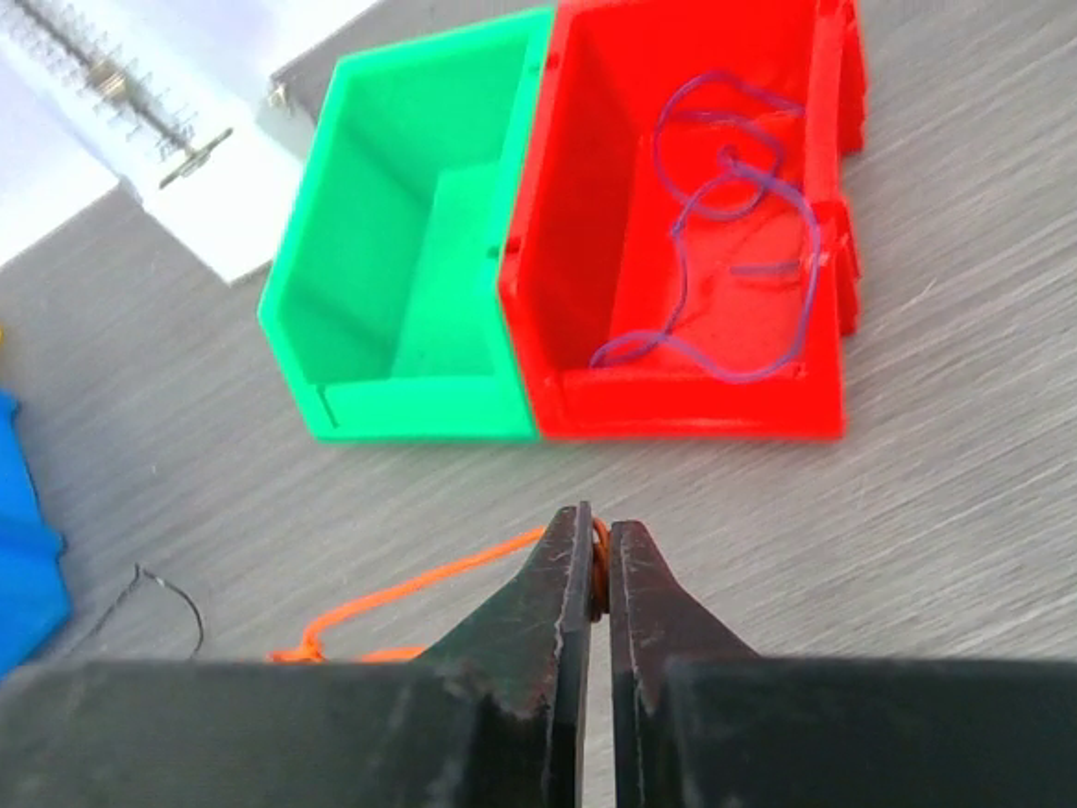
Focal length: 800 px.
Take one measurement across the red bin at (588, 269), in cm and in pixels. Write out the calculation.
Real size ≈ 12.3 cm
Edges: (512, 219), (848, 219)
Size in the image = 848 - 512 = 336 px
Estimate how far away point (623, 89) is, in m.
0.365
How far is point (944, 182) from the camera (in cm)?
32.6
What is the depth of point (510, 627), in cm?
9.2
